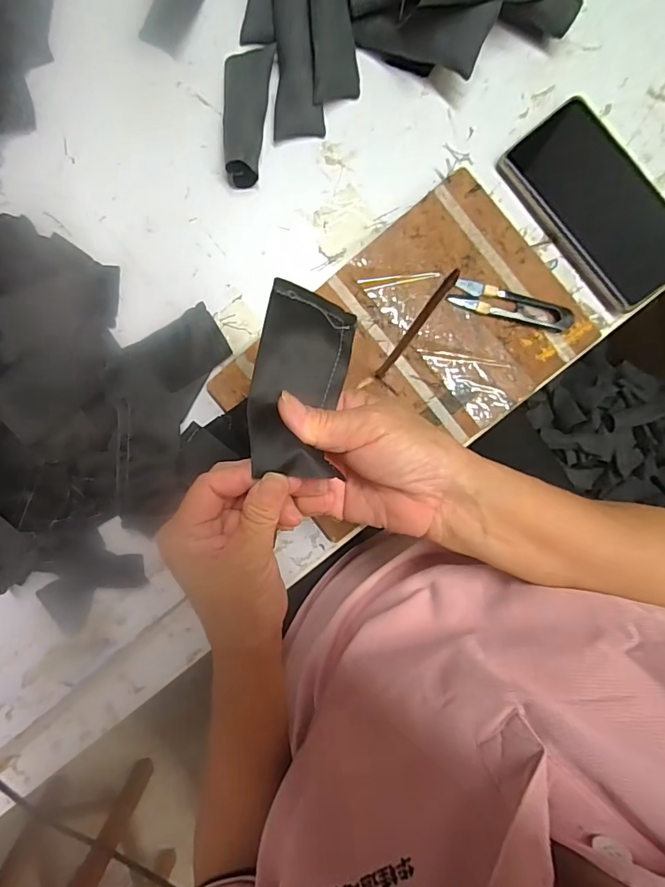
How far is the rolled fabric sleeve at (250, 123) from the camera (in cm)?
38.2
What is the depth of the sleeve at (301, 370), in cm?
25.3
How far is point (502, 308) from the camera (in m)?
0.371
